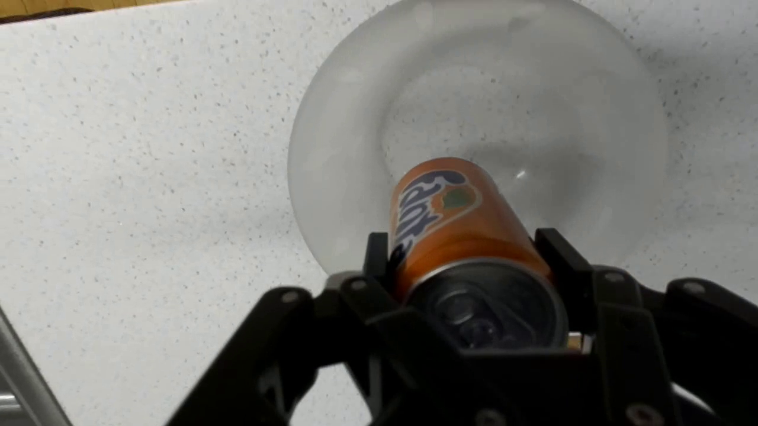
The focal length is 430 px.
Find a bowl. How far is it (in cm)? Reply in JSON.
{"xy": [337, 136], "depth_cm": 24.2}
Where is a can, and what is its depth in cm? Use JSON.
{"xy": [456, 219], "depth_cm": 14.8}
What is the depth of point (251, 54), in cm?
29.6
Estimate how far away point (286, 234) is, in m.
0.36
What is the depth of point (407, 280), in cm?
13.7
